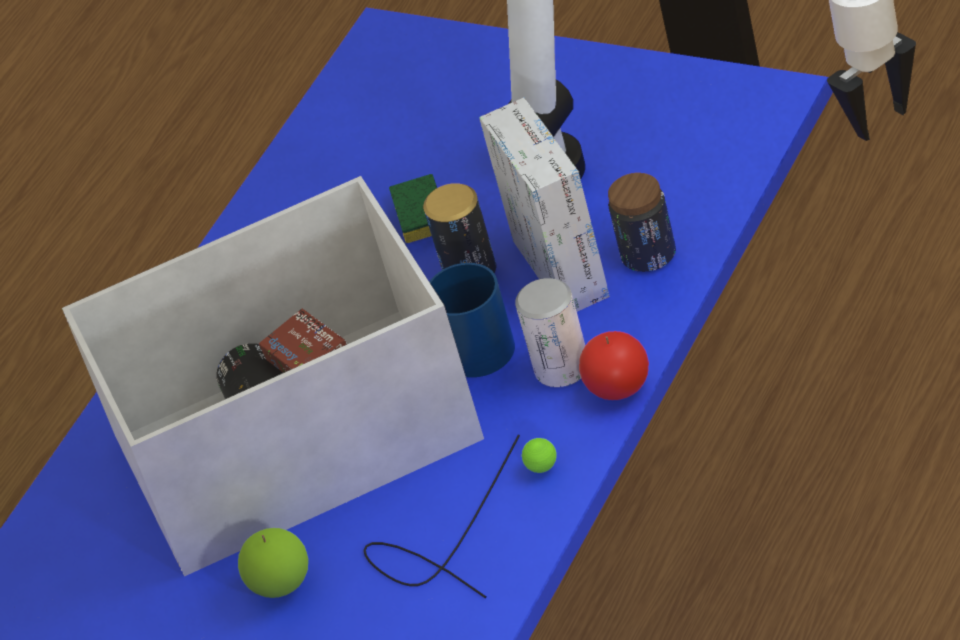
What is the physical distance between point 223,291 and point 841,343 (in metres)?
1.49

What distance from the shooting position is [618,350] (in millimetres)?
3700

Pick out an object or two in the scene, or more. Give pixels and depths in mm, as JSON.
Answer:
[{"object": "mug", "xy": [475, 317], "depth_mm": 3755}, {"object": "jar", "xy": [641, 222], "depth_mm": 3824}]

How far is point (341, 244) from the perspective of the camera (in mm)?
3824

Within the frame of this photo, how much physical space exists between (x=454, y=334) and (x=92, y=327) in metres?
0.42

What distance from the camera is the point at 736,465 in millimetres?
4876

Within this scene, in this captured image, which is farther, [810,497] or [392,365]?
[810,497]

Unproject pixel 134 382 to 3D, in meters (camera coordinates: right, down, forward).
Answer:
(-0.409, 0.074, 3.827)

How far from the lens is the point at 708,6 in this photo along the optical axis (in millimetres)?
5030

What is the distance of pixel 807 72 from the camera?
5.48m

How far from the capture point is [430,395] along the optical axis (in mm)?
3671

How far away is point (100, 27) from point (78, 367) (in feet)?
2.94

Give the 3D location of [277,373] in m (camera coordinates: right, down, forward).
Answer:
(-0.236, 0.062, 3.768)

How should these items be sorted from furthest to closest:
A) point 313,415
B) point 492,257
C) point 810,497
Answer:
point 810,497 > point 492,257 > point 313,415

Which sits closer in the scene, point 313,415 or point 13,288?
point 313,415

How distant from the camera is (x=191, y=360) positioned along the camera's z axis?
384.1 cm

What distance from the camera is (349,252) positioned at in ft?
12.59

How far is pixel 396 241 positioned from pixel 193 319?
0.28 metres
